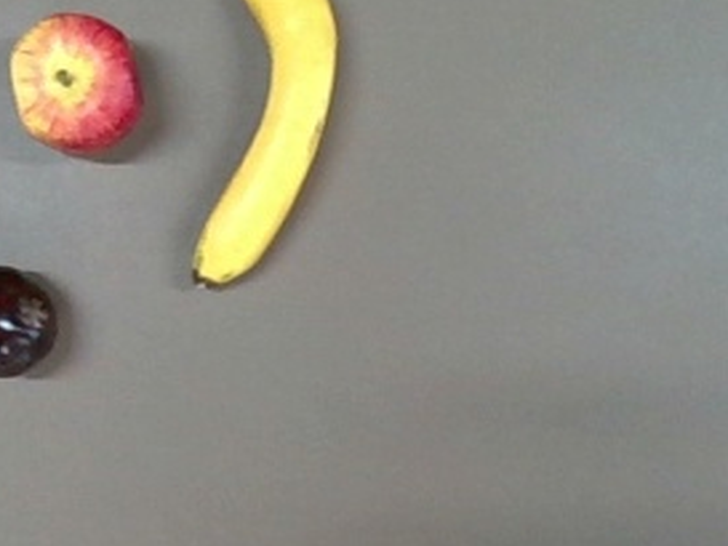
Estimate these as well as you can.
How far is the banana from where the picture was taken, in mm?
551 mm
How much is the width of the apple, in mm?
63 mm
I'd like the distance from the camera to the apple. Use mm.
520 mm
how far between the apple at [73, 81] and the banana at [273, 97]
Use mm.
106 mm
